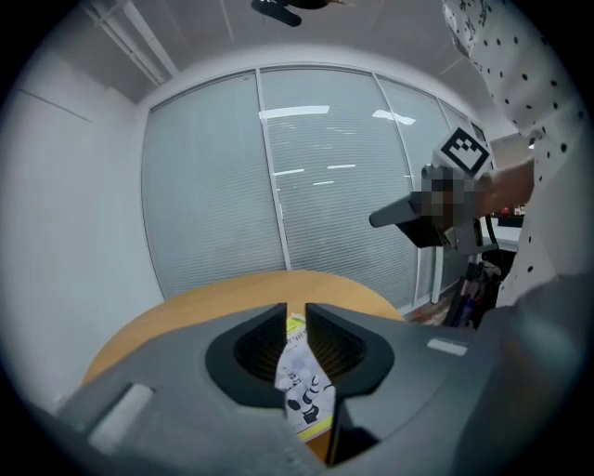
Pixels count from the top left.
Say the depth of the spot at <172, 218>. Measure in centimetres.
82.7
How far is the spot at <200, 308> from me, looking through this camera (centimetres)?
47.1
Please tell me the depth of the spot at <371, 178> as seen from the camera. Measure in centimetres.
92.6
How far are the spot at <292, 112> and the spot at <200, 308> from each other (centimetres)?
131.2
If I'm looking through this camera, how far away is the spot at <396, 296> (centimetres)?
103.5
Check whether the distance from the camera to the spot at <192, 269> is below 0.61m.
No
